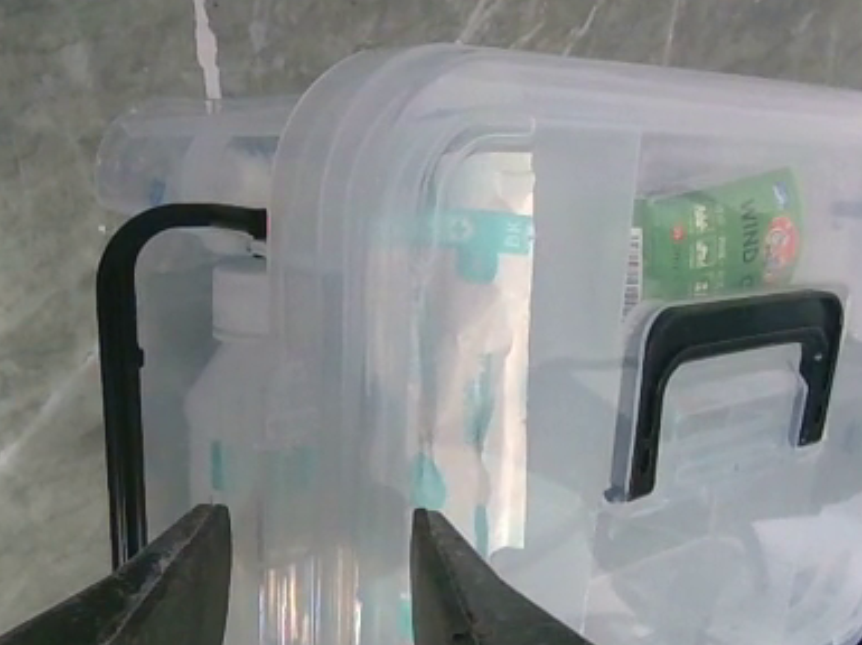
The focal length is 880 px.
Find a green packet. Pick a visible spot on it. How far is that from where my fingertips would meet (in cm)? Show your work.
Where the fingertips would meet: at (361, 531), depth ≈ 14.9 cm
Green packet: at (717, 240), depth ≈ 18.3 cm
Forward = object depth − fingertip depth = 18.3 − 14.9 = 3.4 cm
Right of the fingertips ≈ 7.5 cm
Down from the fingertips ≈ -5.6 cm
Distance = √(forward² + right² + down²) = √(3.4² + 7.5² + (-5.6)²) = 10.0 cm
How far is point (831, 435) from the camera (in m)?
0.227
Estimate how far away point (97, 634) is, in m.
0.088
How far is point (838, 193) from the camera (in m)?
0.207
